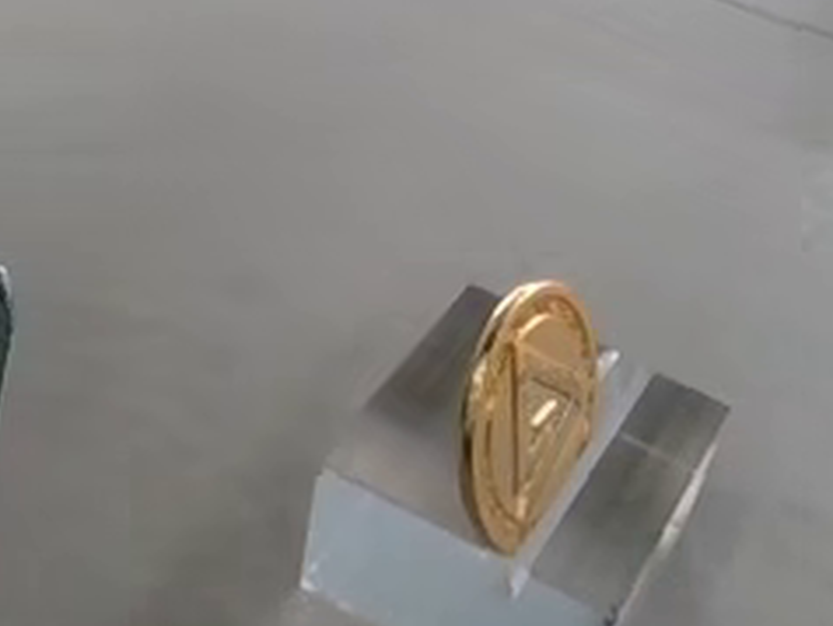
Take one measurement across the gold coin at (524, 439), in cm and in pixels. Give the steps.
Physical span ≈ 2.6 cm
Edge pixels: (493, 547), (568, 288)
Apparent span = √((568 − 493)² + (547 − 288)²) = 270 px
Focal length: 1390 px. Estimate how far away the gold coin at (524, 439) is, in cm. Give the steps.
Depth = focal length × physical span / apparent span = 1390 × 2.6 / 270 = 13.4 cm
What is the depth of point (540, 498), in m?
0.133
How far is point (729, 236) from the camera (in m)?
0.207
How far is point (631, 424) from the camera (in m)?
0.147
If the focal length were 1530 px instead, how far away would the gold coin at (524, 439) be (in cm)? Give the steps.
Depth = focal length × physical span / apparent span = 1530 × 2.6 / 270 = 14.7 cm
